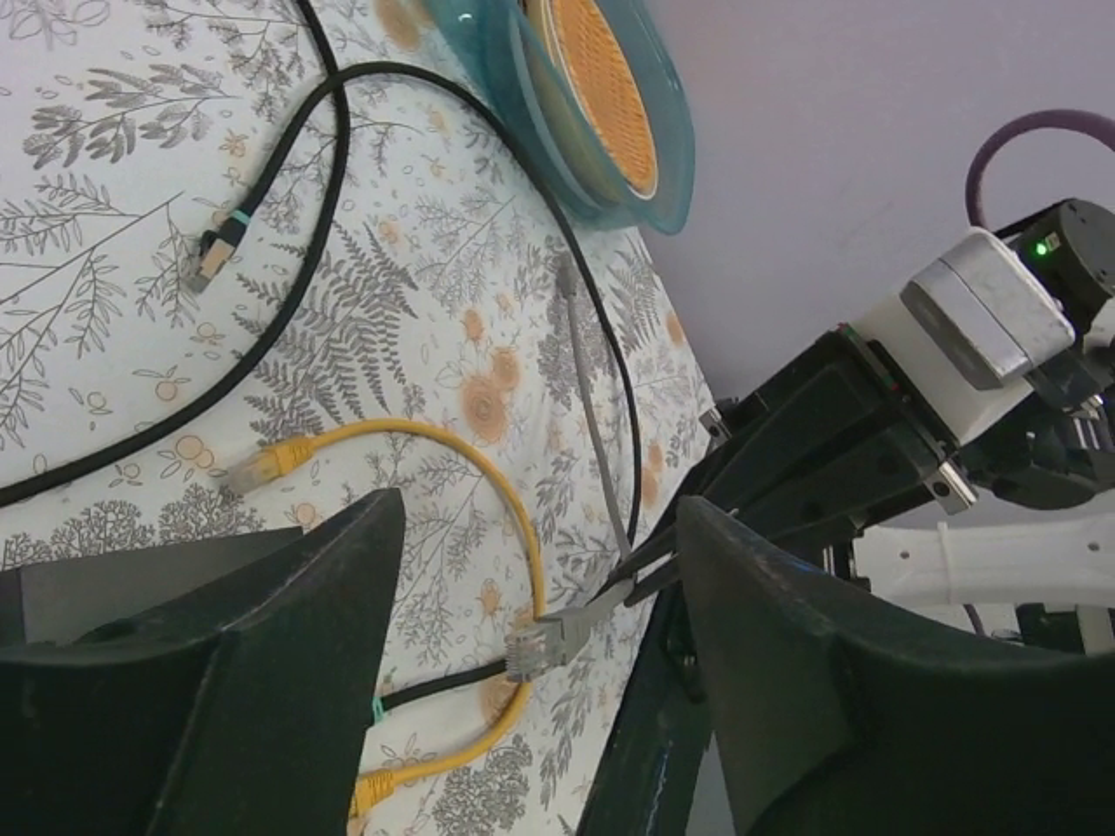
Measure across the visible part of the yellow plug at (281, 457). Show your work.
Actual size ≈ 4.2 cm
Endpoints: (227, 483), (312, 443)
Size in the image = √((312 − 227)² + (483 − 443)²) = 94 px
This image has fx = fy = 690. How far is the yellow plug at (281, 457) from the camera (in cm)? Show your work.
Distance = focal length × actual size ÷ size in the image = 690 × 4.2 ÷ 94 = 30.8 cm
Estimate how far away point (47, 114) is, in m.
0.257
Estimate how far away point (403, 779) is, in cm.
30.7
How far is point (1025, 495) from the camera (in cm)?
32.3
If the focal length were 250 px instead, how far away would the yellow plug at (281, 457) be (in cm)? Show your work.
Distance = focal length × actual size ÷ size in the image = 250 × 4.2 ÷ 94 = 11.2 cm
